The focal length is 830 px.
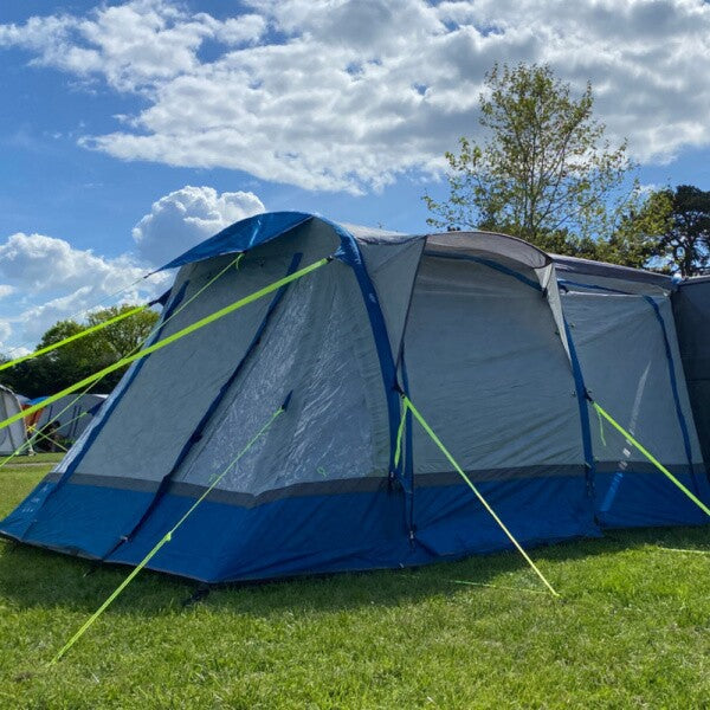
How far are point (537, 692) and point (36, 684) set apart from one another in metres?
2.14

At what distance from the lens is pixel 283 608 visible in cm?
458

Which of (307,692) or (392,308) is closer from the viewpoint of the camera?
(307,692)

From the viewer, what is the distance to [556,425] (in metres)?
6.72

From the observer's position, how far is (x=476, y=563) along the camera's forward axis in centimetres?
560

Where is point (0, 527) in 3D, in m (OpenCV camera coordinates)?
(-2.89, 1.40, 6.75)

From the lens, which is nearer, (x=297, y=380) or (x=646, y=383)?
(x=297, y=380)

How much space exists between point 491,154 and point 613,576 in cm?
1517

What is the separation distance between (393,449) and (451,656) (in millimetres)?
2028

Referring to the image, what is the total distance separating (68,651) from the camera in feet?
13.0

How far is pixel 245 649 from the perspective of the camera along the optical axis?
3939 mm

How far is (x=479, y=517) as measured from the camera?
6.11 meters

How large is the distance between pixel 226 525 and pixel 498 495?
7.11 feet

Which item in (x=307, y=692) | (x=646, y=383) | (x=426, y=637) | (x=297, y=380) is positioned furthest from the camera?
(x=646, y=383)

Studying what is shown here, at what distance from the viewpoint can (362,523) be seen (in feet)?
18.2

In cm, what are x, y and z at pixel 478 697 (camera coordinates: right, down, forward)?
(50, 139, 336)

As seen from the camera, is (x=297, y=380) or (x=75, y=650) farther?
(x=297, y=380)

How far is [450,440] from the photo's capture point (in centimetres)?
614

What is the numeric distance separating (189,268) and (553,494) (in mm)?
3597

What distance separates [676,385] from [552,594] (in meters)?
3.66

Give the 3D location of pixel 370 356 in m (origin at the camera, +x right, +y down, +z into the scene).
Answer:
(0.11, 0.01, 5.80)

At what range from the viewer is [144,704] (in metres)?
3.34

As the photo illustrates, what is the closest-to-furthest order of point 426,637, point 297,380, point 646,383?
point 426,637
point 297,380
point 646,383
